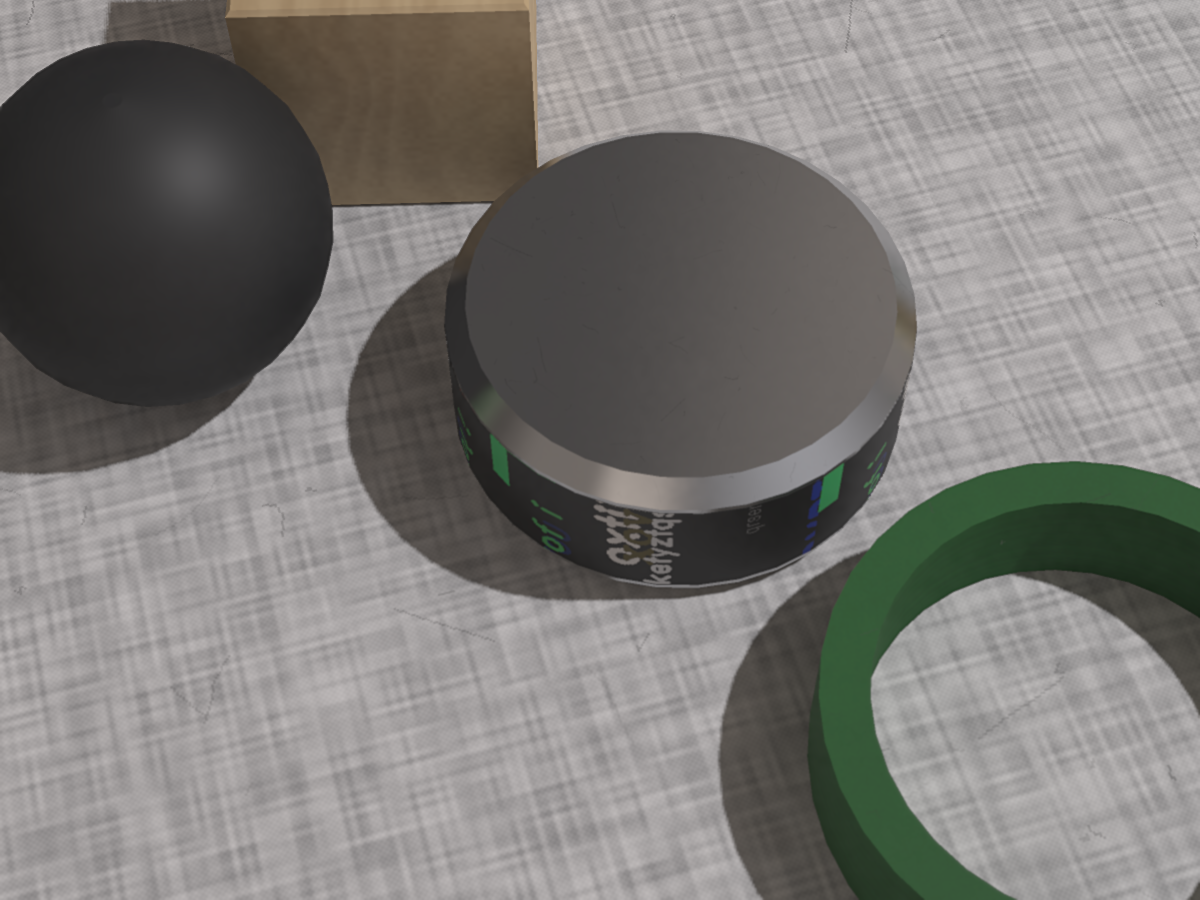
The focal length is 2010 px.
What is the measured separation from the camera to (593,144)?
38.0cm

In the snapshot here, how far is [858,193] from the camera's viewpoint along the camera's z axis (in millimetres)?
416

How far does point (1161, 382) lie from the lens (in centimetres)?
39.0

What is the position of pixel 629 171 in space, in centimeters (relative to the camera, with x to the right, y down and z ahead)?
(0.5, -5.2, 37.4)

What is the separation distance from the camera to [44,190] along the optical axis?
13.33 inches

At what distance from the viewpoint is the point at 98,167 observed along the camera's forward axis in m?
0.337

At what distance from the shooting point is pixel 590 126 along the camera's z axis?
0.427 meters

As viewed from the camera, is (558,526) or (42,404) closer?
(558,526)

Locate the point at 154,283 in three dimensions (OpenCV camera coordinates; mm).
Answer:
(-75, -28, 340)

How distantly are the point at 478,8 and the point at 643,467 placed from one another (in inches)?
3.70

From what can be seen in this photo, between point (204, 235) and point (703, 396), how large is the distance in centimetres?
8.9

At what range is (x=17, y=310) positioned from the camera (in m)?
0.348

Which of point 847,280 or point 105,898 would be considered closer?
point 105,898

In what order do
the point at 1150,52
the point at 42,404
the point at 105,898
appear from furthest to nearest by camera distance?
the point at 1150,52 → the point at 42,404 → the point at 105,898

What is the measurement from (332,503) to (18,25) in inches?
5.76

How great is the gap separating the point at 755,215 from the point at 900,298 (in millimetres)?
31

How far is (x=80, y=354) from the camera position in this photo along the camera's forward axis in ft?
1.145

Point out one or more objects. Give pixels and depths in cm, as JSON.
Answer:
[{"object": "ball", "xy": [156, 223], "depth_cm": 33.8}, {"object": "can", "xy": [679, 356], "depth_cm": 35.1}]
